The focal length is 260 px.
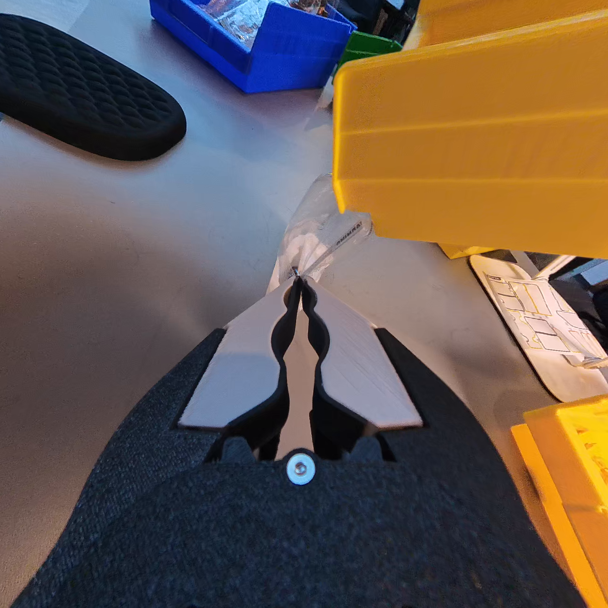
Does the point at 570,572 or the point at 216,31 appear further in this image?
the point at 216,31

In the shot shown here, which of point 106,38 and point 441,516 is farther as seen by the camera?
point 106,38

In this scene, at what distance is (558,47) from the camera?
67 millimetres

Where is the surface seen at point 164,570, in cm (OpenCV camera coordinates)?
(-2.1, 4.1, 3.9)

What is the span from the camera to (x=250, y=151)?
0.31 meters

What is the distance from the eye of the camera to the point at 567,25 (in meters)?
0.06

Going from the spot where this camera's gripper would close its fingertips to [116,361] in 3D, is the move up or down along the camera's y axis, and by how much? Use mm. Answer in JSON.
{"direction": "down", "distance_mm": 47}

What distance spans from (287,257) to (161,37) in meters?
0.46

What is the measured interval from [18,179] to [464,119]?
0.877 feet

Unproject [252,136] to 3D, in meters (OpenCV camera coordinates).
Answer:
(-0.066, -0.214, 0.327)

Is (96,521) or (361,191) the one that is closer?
(96,521)

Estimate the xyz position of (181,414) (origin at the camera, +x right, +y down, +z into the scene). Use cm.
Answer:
(-3.1, 2.9, 6.6)

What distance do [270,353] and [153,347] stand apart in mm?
109

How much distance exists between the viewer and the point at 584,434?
0.885 feet

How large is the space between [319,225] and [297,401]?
0.12 m

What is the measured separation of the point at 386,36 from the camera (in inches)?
126.32

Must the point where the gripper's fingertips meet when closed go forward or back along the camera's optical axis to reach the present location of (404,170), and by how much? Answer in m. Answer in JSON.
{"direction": "back", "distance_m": 0.039}

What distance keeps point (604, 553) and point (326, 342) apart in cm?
24.9

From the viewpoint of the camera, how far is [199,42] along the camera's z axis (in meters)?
0.36

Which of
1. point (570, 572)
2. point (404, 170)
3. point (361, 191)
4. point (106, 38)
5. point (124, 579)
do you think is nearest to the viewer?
point (124, 579)

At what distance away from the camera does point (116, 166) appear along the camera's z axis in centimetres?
21.5

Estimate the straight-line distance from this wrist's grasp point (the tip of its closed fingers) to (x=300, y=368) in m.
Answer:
0.07

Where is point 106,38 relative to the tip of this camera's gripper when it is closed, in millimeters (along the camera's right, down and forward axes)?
(-238, -306, 156)

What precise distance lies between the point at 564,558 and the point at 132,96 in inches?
20.96

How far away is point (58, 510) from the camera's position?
0.11 metres

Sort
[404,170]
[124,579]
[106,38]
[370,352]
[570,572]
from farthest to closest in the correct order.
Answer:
[106,38] → [570,572] → [404,170] → [370,352] → [124,579]

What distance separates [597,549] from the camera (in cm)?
16.8
